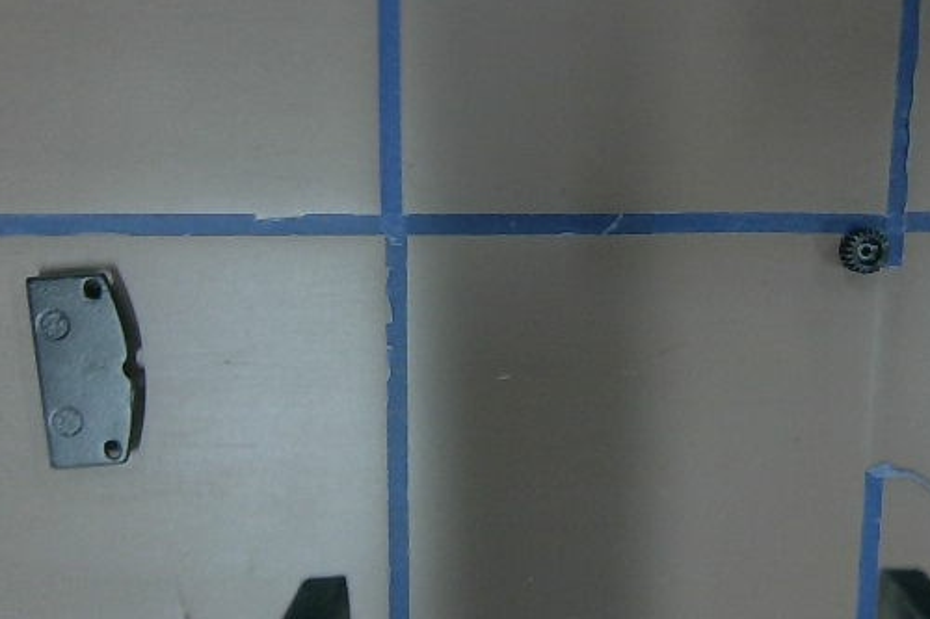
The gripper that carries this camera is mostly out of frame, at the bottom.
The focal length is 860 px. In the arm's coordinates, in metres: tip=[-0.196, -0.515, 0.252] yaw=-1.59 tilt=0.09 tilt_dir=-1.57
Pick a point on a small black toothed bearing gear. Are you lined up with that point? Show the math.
Small black toothed bearing gear: pixel (863, 248)
Where the gripper would land: (525, 340)
Error right in the image ≈ 0.164 m
Error up in the image ≈ 0.040 m
Image right, in the arm's axes = (cos(yaw), sin(yaw)) = (cos(-1.59), sin(-1.59)) = (-0.019, -1.000)
Image up, in the arm's axes = (-sin(yaw), cos(yaw)) = (1.000, -0.019)
Move = error right * image right + error up * image up = 0.164 * (-0.019, -1.000) + 0.040 * (1.000, -0.019) = (0.037, -0.165) m
Target = tip + move = (-0.196, -0.515) + (0.037, -0.165) = (-0.159, -0.680) m
Distance to move = sqrt(0.037^2 + (-0.165)^2) = 0.169 m
Lined up (within 0.02 m)? 0.169 >= 0.02, so no
